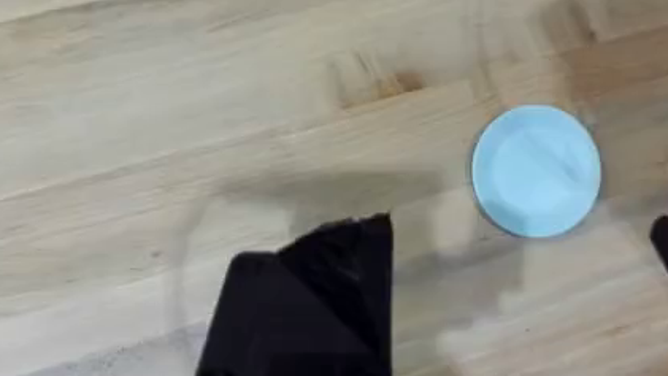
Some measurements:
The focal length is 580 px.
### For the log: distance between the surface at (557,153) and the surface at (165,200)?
0.333 meters

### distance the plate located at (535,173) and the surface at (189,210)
0.294 meters

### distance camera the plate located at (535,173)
0.487 meters

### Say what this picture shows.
A round, light blue disc, like a small plate or lid, lies on a pale wooden surface, with dark gripper parts in the foreground.

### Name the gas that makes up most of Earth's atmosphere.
Nitrogen

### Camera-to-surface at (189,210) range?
0.488 meters

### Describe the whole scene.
A light-coloured wooden surface with visible grain and a few darker patches fills the view. A round, pale blue disc lies on it towards the right, and soft shadows fall across the wood. Black parts, likely the gripper's fingers, show at the bottom and at the right edge.

